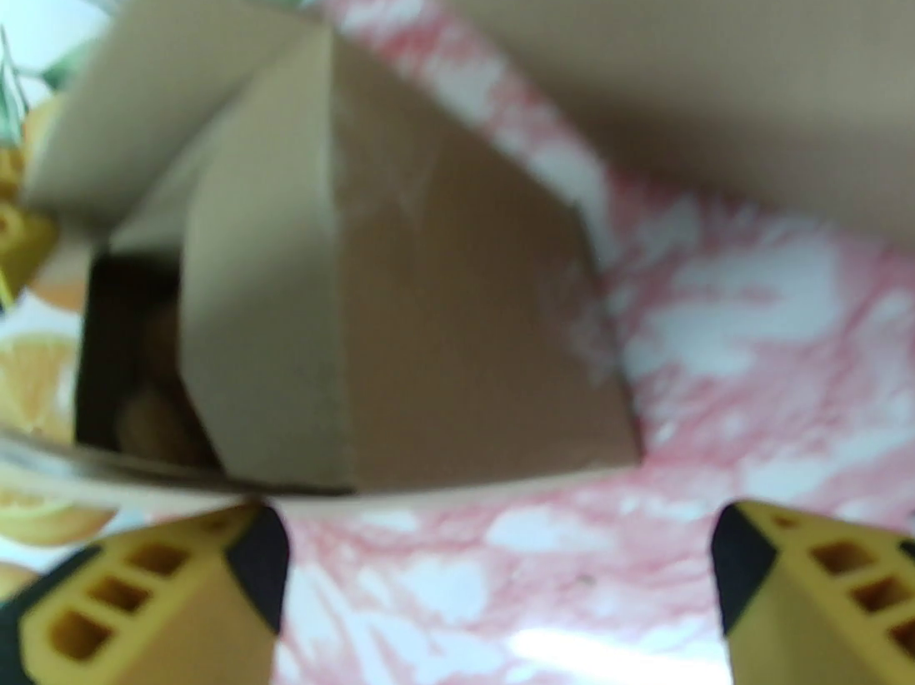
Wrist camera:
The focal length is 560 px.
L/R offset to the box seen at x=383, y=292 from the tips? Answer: left: 29mm
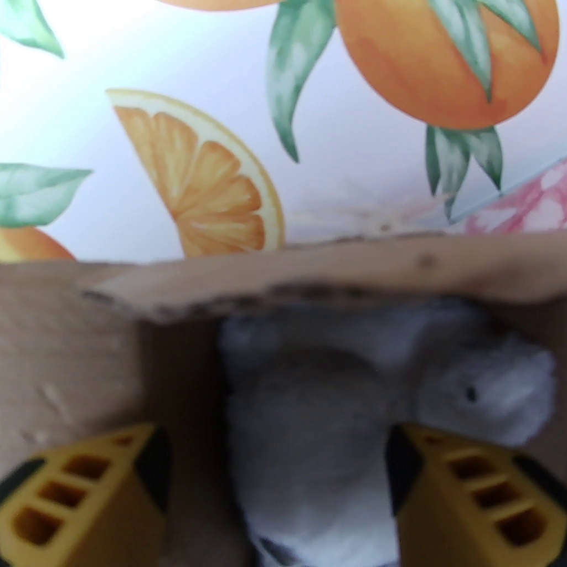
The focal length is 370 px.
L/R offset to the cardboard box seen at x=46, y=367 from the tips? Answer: left: 64mm
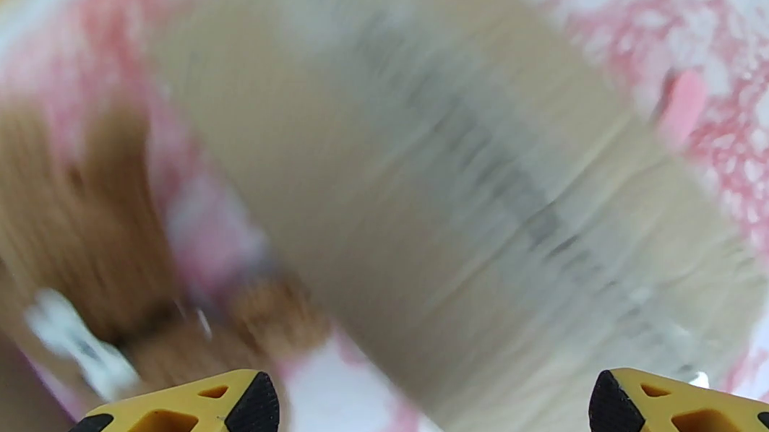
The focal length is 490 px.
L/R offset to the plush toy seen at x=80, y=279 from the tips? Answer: left: 146mm
